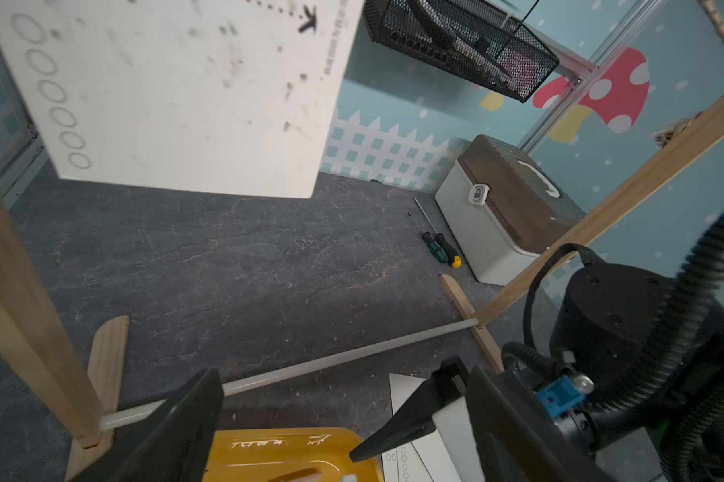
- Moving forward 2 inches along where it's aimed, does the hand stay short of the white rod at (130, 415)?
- Yes.
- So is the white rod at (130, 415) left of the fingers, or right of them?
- I'd say left.
